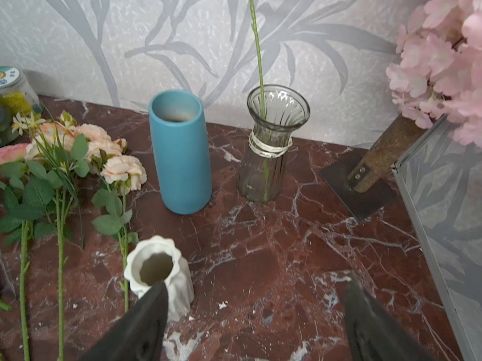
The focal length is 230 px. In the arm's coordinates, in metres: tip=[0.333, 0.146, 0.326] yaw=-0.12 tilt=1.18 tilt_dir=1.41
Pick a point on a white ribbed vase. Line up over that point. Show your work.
White ribbed vase: at (159, 272)
Spot straight below the gripper: (234, 348)
Gap right in the picture ≈ -0.097 m
Gap up in the picture ≈ 0.057 m
Picture right, in the arm's axes = (cos(yaw), sin(yaw)) = (cos(-0.12), sin(-0.12)) = (0.993, -0.120)
Picture up, in the arm's axes = (-sin(yaw), cos(yaw)) = (0.120, 0.993)
Move = gap right × picture right + gap up × picture up = -0.097 × (0.993, -0.120) + 0.057 × (0.120, 0.993) = (-0.089, 0.068) m
Goal = tip + move = (0.333, 0.146) + (-0.089, 0.068) = (0.244, 0.214) m
Length of the move = √((-0.089)² + 0.068²) = 0.112 m
Lined up to begin with (within 0.02 m)? 0.112 ≥ 0.02, so no
